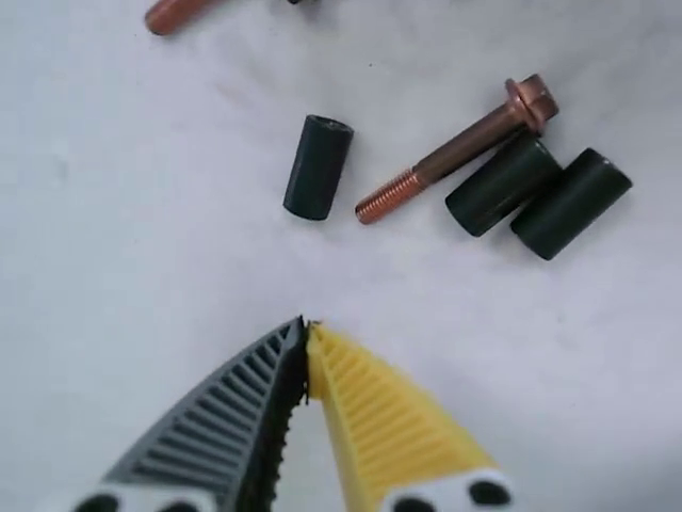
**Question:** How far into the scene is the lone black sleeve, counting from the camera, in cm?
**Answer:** Looking through the camera, the lone black sleeve is about 17.3 centimeters away.

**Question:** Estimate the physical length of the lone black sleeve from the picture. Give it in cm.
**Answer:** The object referred to as the lone black sleeve is roughly 3.7 centimeters long.

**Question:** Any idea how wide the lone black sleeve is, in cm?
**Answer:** The lone black sleeve is roughly 1.8 centimeters across.

